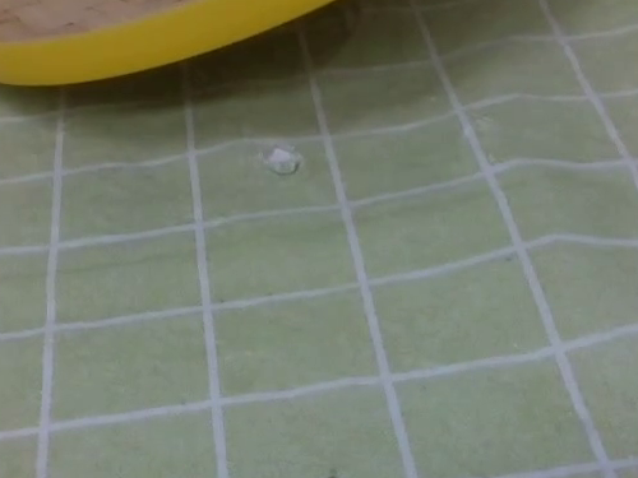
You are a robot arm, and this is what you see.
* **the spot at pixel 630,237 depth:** 35.3 centimeters
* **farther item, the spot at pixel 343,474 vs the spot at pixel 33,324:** The spot at pixel 33,324
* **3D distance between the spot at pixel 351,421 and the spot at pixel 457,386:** 3.1 centimeters
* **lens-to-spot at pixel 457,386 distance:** 31.2 centimeters
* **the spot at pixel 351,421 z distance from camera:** 30.6 centimeters
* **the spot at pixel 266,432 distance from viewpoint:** 30.5 centimeters
